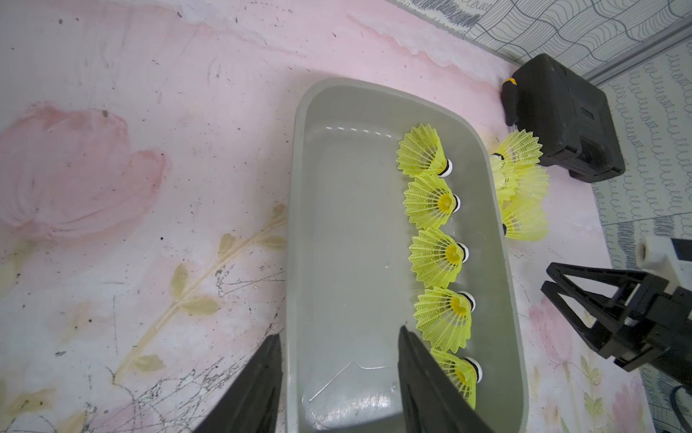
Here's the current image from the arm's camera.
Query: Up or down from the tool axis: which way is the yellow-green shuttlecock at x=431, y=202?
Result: down
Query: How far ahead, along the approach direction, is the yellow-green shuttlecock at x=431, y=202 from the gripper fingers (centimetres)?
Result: 22.3 cm
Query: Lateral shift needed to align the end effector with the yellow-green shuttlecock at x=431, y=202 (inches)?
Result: right: 4.6 in
